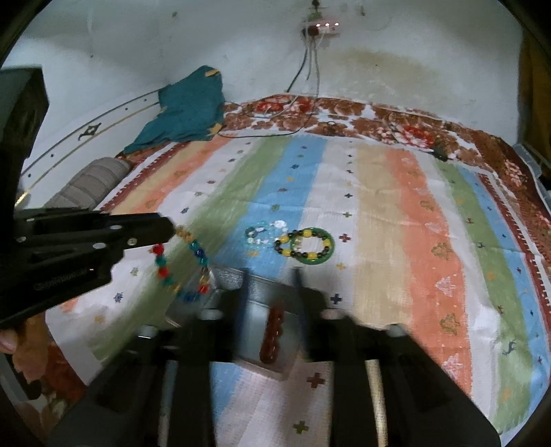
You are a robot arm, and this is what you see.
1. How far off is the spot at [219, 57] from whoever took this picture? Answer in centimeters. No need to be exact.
84 cm
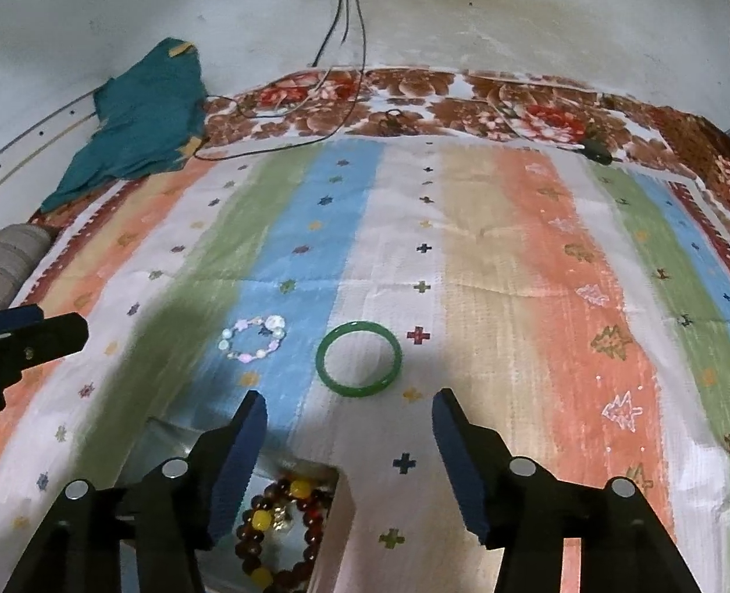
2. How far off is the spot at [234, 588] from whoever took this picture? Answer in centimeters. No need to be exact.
17 cm
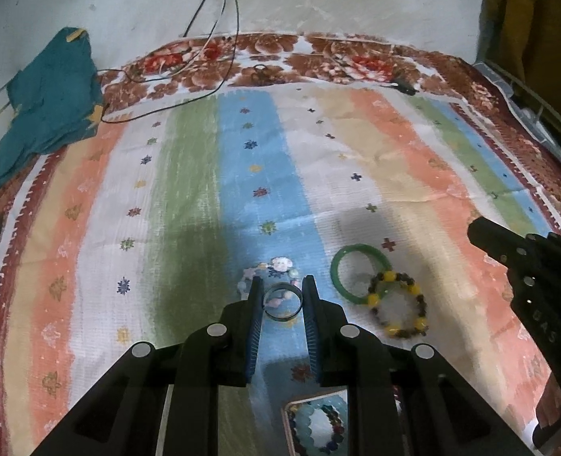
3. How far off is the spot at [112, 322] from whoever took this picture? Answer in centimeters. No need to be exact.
22 cm
